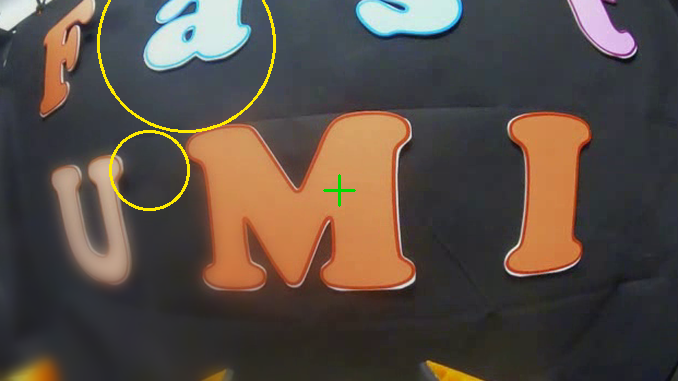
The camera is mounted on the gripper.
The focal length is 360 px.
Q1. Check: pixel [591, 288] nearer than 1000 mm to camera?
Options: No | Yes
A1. Yes

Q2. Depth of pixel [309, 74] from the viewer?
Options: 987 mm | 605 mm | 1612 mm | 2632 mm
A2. 605 mm

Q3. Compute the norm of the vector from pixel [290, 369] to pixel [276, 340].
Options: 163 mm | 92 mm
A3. 92 mm

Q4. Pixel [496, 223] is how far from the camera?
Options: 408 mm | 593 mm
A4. 593 mm

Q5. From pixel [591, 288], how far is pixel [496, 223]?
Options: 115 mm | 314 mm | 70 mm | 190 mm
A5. 314 mm

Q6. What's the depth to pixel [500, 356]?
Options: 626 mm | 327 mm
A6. 626 mm

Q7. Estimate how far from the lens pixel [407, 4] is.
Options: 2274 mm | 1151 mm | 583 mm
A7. 583 mm

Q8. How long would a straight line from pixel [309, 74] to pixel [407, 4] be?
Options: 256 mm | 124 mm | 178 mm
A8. 256 mm

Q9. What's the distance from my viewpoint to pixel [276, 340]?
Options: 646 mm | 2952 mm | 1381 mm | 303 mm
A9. 646 mm

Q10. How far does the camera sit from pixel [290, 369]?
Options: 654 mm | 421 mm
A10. 654 mm

